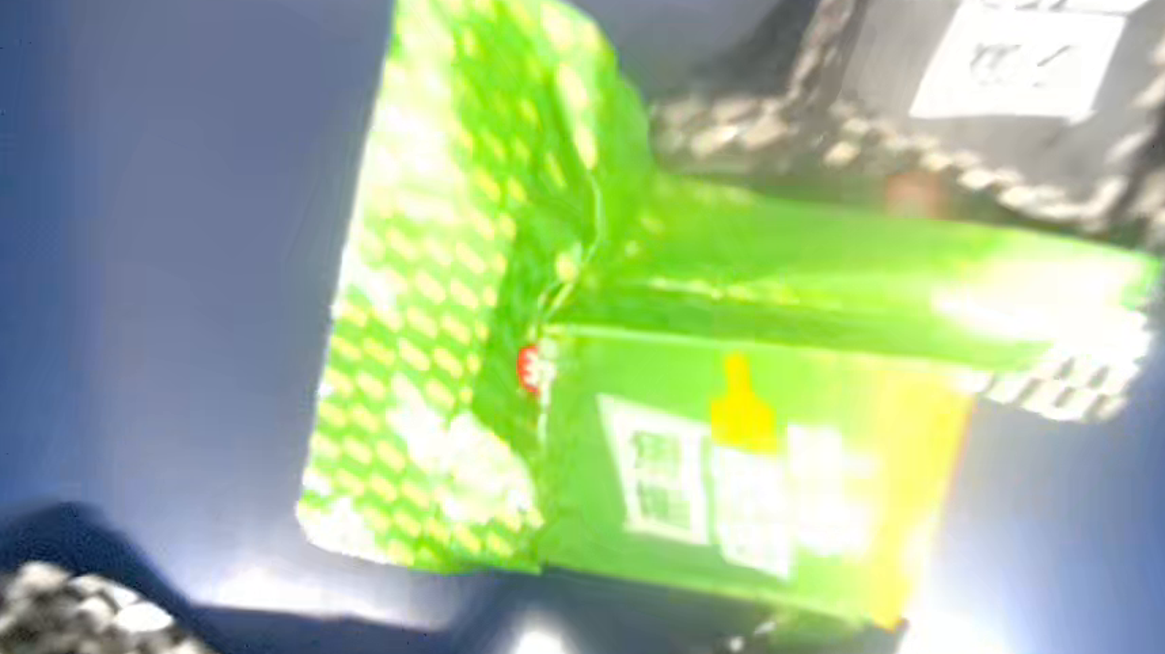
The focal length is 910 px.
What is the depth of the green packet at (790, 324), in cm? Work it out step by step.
Real span: about 8.9 cm
Opposite edges: (346, 239), (1118, 387)
Apparent span = sqrt((1118 - 346)^2 + (387 - 239)^2) = 786 px
Distance from the camera = focal length * real span / apparent span = 910 * 8.9 / 786 = 10.3 cm
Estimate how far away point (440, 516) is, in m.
0.107
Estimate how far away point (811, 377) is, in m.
0.091
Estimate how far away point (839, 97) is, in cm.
9.4
